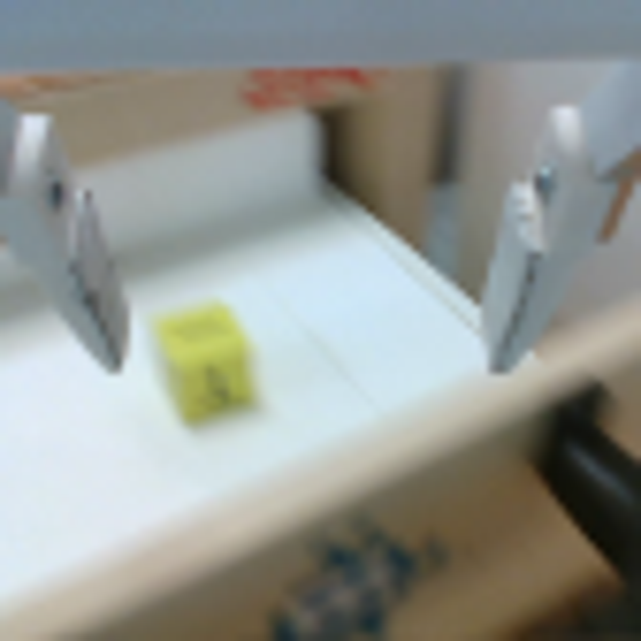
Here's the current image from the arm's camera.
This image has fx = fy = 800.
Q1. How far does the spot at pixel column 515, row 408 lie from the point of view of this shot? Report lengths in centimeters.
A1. around 24.0 centimeters

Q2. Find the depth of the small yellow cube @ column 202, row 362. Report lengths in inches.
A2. around 12.9 inches

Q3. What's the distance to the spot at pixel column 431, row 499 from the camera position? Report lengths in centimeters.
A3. around 24.8 centimeters

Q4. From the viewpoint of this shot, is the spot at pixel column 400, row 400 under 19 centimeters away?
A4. no

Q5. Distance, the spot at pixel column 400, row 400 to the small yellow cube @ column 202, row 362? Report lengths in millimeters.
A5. around 90 millimeters

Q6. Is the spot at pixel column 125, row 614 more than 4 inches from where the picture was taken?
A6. yes

